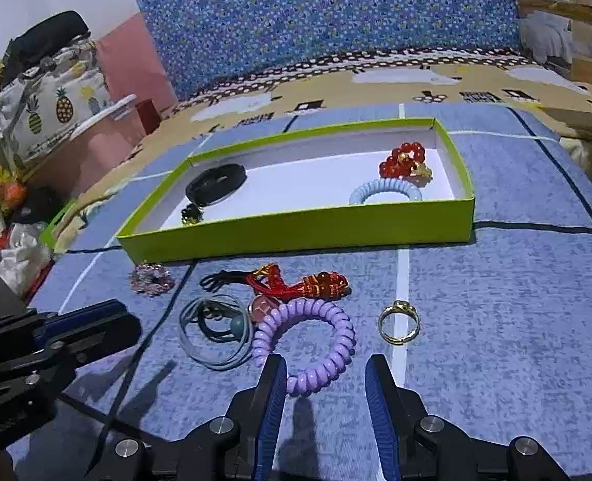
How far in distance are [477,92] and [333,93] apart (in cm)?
38.0

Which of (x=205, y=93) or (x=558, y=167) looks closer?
(x=558, y=167)

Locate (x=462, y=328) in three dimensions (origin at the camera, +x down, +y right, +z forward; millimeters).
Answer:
(42, 83, 138)

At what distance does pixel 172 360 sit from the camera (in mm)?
171

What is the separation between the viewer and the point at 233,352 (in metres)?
0.160

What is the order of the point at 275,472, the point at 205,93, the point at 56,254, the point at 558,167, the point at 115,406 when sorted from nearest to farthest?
the point at 275,472 < the point at 115,406 < the point at 558,167 < the point at 56,254 < the point at 205,93

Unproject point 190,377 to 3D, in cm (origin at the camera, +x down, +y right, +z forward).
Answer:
(7.4, -6.1, 15.9)

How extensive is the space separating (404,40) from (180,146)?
1147 mm

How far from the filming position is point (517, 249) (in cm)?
16.4

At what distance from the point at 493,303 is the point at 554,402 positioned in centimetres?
6.3

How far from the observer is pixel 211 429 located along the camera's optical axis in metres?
0.071

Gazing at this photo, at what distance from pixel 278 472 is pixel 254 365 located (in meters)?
0.059

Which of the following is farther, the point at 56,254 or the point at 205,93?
the point at 205,93

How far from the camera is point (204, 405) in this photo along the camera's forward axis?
0.468 ft

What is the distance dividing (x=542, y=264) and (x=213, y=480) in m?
0.196

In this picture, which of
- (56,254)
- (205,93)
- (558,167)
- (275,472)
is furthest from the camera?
(205,93)

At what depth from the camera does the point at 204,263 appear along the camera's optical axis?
0.773 ft

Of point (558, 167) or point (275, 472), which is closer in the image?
point (275, 472)

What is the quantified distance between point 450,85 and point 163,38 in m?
1.335

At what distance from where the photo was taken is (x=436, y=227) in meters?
0.179

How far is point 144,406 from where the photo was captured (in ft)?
0.486

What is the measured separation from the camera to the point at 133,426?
0.139m

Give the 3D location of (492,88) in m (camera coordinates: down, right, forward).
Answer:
(-0.419, 0.491, 0.647)
